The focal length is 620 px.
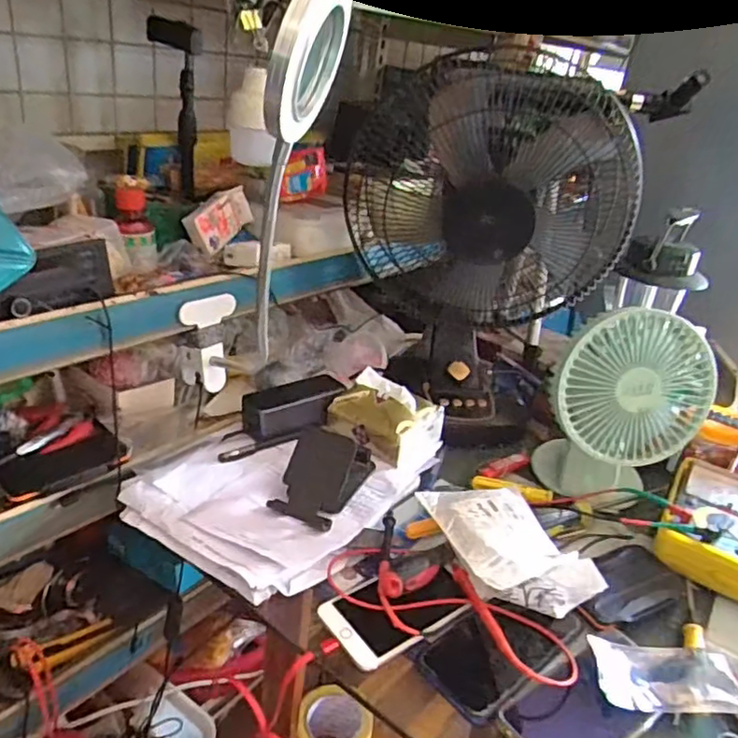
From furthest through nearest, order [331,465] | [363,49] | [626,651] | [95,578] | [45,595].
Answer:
[363,49] > [95,578] > [45,595] > [331,465] > [626,651]

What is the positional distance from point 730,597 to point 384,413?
41.0 centimetres

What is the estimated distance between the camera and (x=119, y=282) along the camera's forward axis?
0.68m

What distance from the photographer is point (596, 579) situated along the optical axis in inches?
23.20

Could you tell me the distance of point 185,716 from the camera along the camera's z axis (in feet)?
2.94

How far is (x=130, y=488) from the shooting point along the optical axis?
0.66 metres

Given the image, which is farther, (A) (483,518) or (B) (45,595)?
(B) (45,595)

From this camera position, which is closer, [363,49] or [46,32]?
[46,32]

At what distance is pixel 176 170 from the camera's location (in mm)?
887

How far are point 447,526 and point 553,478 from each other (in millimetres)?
219

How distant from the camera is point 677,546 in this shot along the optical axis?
0.66 m

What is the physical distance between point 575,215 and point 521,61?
387 millimetres

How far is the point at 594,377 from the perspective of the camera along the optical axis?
2.165 ft

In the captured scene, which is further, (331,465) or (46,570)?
(46,570)

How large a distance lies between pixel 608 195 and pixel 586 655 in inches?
18.19

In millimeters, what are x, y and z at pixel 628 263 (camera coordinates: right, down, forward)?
(385, -156, 926)

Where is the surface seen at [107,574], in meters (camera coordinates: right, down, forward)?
(-0.399, 0.313, 0.955)

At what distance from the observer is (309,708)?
0.91 metres

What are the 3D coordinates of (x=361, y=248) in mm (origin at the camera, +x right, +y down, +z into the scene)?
(-9, -158, 814)

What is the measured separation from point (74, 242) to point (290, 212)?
29.1 cm

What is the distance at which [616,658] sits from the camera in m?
0.54

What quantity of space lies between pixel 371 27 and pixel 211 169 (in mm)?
429

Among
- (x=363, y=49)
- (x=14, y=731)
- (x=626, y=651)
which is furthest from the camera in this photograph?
(x=363, y=49)
